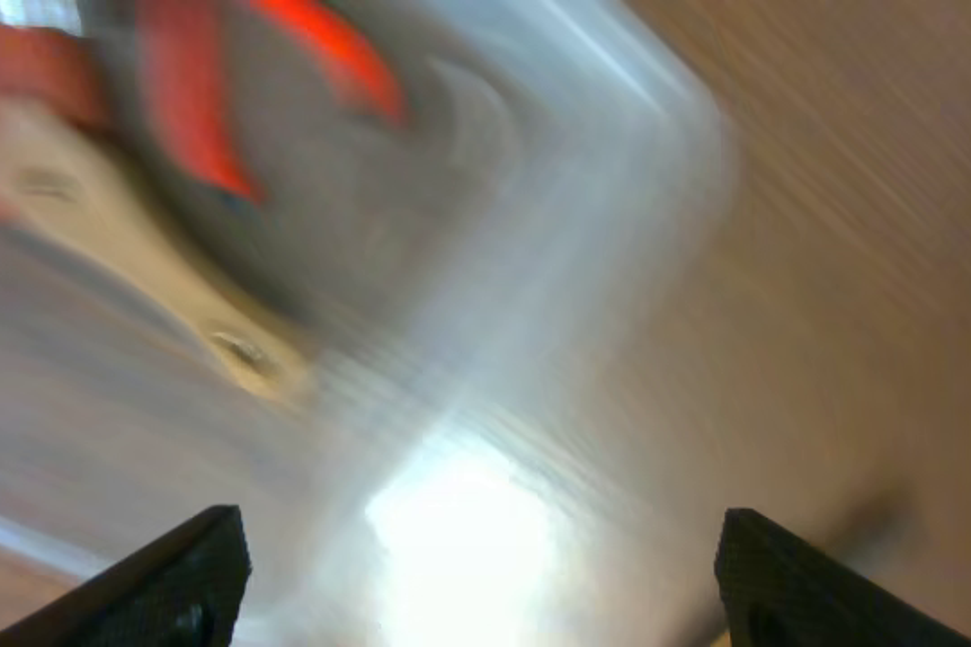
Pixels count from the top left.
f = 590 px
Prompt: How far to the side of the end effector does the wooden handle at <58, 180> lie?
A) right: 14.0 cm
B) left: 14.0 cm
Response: B

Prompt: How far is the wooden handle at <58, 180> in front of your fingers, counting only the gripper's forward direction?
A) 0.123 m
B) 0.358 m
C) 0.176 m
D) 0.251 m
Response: A

